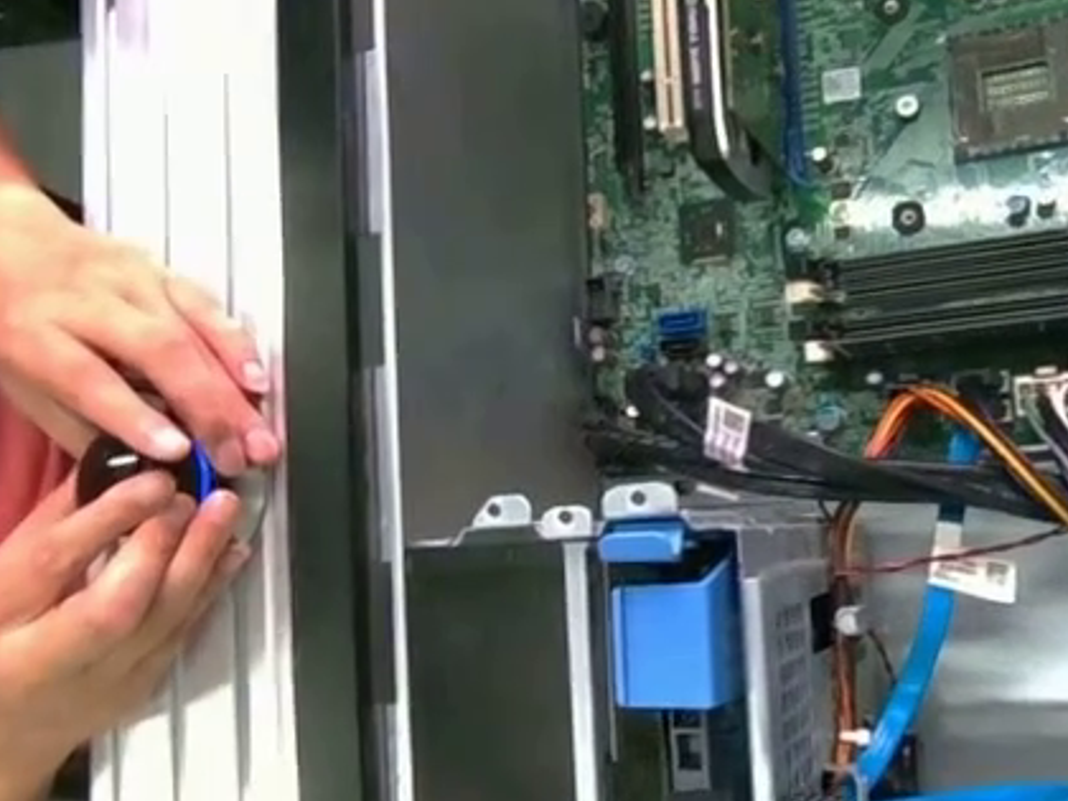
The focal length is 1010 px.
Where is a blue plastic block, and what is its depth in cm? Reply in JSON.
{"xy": [675, 611], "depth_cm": 21.5}
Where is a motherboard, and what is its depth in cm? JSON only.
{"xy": [957, 108], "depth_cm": 33.7}
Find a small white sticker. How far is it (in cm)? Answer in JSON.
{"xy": [725, 420], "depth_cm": 28.5}
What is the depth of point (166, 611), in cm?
41.7
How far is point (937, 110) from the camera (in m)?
0.341
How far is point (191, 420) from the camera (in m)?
0.427
